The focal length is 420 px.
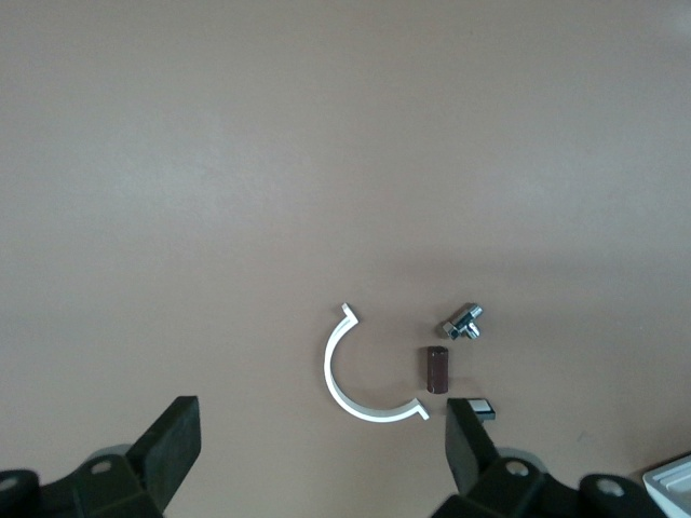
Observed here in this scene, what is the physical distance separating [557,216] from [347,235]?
298 millimetres

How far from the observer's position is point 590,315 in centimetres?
60.5

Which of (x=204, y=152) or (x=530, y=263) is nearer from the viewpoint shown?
(x=204, y=152)

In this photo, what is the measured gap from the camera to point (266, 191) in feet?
1.851

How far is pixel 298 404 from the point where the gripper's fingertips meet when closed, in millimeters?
462

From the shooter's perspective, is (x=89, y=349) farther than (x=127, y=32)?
Yes

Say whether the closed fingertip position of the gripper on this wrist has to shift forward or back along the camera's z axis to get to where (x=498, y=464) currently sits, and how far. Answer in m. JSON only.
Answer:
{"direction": "back", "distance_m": 0.057}

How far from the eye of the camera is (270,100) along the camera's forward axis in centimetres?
55.1

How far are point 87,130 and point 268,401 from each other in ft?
1.445

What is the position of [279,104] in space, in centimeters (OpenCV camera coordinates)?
(-9.2, -21.1, 55.2)

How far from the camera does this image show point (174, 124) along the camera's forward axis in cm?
54.9

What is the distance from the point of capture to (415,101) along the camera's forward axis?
0.559 meters

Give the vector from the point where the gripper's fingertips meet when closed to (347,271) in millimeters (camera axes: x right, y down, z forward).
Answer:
(8, -51, 417)

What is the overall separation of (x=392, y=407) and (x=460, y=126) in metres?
0.406

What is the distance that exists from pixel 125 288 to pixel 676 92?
2.643 ft

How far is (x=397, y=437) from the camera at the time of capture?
61.3 cm

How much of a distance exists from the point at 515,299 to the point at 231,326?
404 millimetres

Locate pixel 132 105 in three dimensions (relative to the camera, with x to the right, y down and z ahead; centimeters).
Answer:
(-28.4, -20.7, 54.3)

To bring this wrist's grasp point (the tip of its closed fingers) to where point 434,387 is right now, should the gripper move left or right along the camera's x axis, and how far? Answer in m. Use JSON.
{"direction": "right", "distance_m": 0.129}

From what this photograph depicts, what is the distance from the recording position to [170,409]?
14.1 cm

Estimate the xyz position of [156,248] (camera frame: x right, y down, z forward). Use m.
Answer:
(-0.262, -0.020, 0.566)

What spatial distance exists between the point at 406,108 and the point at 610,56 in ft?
0.946

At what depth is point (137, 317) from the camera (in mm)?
576

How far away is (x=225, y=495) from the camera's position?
611 millimetres
